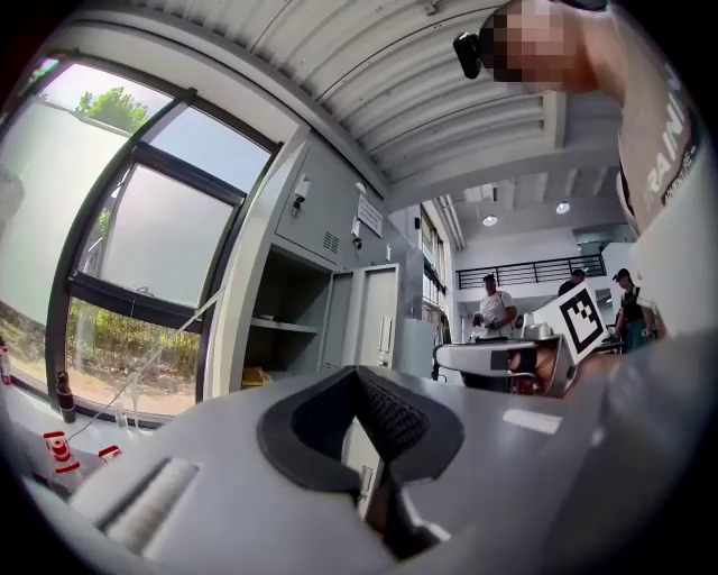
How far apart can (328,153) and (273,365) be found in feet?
5.55

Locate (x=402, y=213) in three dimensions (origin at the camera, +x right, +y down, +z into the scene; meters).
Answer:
(0.688, -1.101, 2.426)

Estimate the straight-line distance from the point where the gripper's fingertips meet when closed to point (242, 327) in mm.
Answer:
379

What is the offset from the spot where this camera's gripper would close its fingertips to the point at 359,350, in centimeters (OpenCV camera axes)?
(-0.1, 13.5, 36.1)

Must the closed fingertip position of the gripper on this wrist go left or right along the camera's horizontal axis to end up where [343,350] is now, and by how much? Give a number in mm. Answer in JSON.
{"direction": "left", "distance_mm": 48}

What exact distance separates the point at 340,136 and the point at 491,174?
1525mm

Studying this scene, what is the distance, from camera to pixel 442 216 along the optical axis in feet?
16.84

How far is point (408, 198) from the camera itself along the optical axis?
72.31 inches

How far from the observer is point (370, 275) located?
527mm

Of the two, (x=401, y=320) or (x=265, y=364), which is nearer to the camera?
(x=265, y=364)

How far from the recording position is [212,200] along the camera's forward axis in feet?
2.81

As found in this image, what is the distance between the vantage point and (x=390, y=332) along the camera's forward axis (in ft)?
1.42

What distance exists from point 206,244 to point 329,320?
0.98 m

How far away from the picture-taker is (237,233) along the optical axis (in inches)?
35.49

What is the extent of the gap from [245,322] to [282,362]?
0.44m

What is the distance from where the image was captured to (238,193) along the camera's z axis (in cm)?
92.0

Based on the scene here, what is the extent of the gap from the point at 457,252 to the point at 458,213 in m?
1.50

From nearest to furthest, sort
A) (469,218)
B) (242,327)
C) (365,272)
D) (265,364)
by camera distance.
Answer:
1. (242,327)
2. (365,272)
3. (265,364)
4. (469,218)

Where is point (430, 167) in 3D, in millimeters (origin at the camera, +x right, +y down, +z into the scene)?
(829, -1340, 1605)

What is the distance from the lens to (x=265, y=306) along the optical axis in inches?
30.89

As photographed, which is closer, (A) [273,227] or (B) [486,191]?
(A) [273,227]

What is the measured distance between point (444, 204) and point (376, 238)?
17.531 feet

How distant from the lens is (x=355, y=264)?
71.0cm

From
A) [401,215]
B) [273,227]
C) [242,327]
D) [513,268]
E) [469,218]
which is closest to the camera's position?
[242,327]

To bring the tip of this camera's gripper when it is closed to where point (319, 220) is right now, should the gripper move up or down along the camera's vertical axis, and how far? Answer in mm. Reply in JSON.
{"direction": "up", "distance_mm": 286}

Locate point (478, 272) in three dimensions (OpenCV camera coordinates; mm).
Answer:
(4441, -497, 5418)

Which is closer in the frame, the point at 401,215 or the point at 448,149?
the point at 448,149
